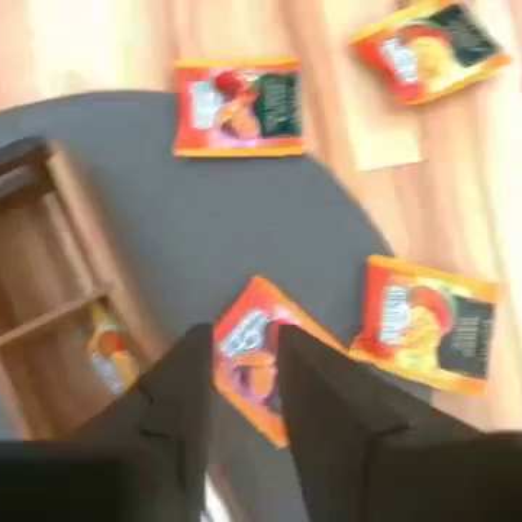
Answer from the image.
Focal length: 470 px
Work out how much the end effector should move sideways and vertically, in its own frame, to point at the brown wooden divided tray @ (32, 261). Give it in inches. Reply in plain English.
To center the brown wooden divided tray @ (32, 261) on the tool axis, the gripper moves 4.4 inches left and 1.6 inches down.
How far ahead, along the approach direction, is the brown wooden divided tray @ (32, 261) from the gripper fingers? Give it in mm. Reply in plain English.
The approach depth from the fingertips to the brown wooden divided tray @ (32, 261) is about 166 millimetres.
